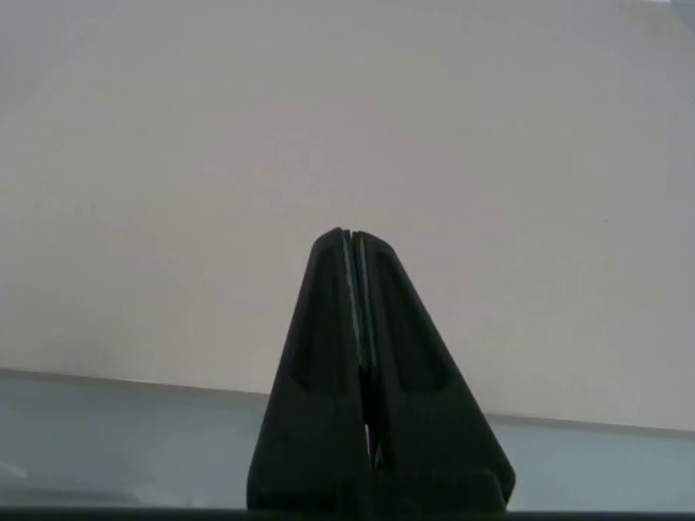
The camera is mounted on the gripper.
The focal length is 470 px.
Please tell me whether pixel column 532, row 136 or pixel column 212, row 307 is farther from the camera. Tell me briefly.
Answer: Pixel column 532, row 136, I'd say.
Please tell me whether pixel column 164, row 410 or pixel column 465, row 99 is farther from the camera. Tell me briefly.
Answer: Pixel column 465, row 99, I'd say.
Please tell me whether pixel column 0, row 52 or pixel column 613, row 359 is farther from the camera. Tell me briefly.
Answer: Pixel column 0, row 52, I'd say.
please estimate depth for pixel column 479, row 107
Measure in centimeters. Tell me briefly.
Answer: 48.4 cm or so.
